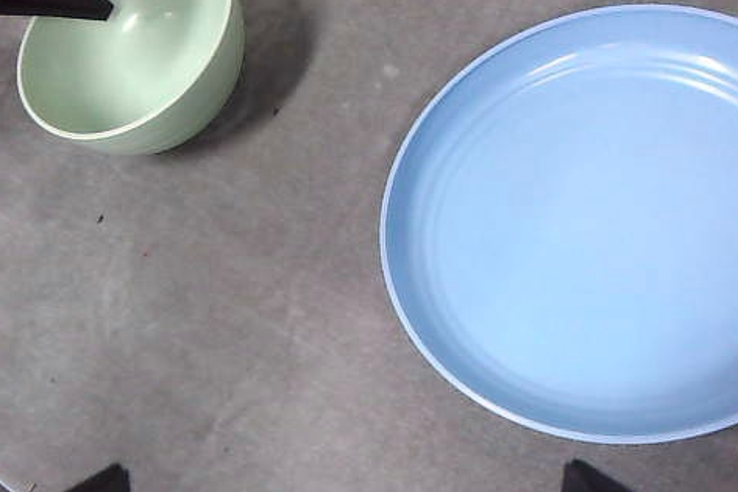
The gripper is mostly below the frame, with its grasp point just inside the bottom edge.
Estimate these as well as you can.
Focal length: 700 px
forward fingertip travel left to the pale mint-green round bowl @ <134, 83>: 0.354 m
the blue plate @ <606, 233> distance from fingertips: 0.233 m
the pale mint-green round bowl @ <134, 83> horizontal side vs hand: Left
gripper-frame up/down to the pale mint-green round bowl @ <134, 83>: 0.048 m up
